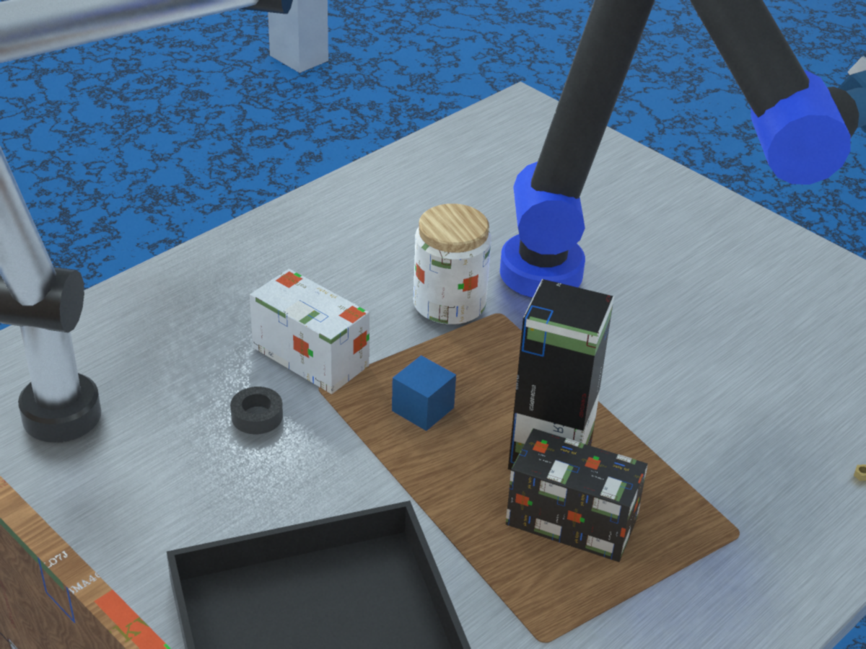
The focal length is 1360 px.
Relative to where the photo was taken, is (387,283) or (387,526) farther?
(387,283)

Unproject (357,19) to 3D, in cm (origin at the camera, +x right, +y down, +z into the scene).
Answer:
(-23.1, -93.5, 415.7)

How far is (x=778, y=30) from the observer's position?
4.402ft

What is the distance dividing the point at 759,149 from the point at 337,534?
8.561ft

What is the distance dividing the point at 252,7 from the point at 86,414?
0.468 meters

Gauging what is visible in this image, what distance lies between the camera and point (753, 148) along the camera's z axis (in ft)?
12.012

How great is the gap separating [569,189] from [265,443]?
46.3 centimetres

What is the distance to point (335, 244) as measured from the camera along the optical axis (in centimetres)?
174.4

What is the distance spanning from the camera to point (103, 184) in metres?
3.417

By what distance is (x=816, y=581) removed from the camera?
4.395 feet

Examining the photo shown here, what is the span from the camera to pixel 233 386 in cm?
152.9

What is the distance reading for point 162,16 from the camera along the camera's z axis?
1.289 metres

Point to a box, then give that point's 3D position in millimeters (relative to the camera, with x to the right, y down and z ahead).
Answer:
[575,494], at (138, 165, 1313)

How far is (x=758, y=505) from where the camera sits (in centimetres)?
141.6

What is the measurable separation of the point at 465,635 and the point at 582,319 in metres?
0.320

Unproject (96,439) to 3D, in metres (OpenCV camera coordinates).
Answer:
(-0.361, 0.124, 1.456)

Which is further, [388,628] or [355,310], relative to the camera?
[355,310]

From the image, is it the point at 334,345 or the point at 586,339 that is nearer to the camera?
the point at 586,339
